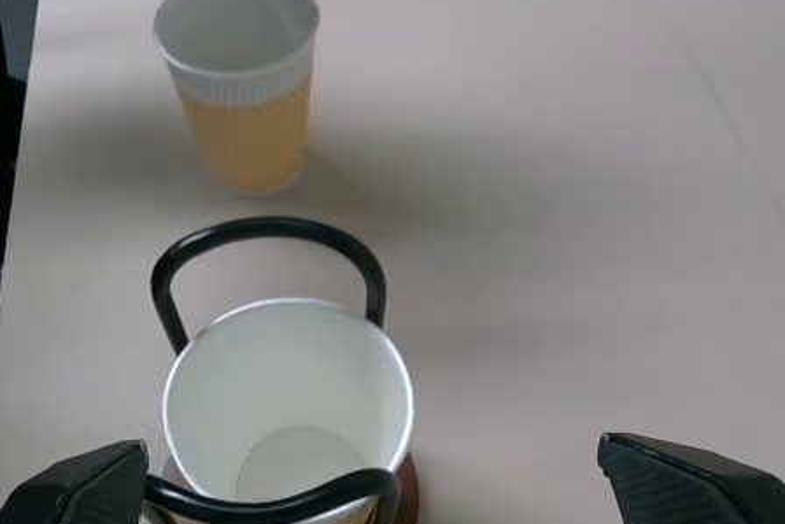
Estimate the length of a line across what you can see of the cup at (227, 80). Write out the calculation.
Actual span: about 6.1 cm
Opposite edges: (172, 75), (309, 89)
Span in the image = sqrt((309 - 172)^2 + (89 - 75)^2) = 138 px
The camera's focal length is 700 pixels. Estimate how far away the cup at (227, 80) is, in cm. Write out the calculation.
Distance = focal length * actual span / span in the image = 700 * 6.1 / 138 = 30.9 cm
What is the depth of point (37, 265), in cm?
34.0
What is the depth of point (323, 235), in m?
0.196
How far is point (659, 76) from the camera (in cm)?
38.4
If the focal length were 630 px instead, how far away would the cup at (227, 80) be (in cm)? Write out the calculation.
Distance = focal length * actual span / span in the image = 630 * 6.1 / 138 = 27.8 cm
